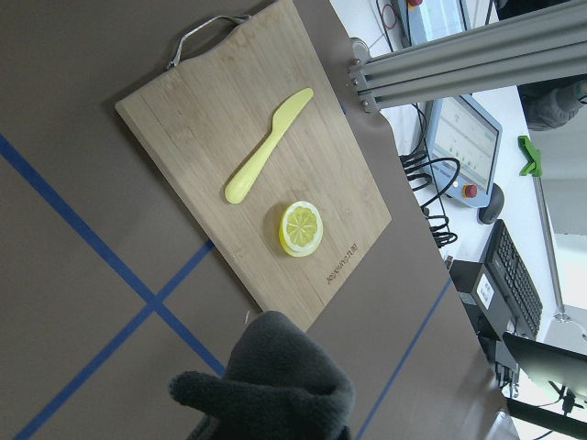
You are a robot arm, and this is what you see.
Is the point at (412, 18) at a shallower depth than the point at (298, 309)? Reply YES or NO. NO
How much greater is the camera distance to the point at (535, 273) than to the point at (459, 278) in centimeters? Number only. 40.0
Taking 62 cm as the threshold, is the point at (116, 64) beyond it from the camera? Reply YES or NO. NO
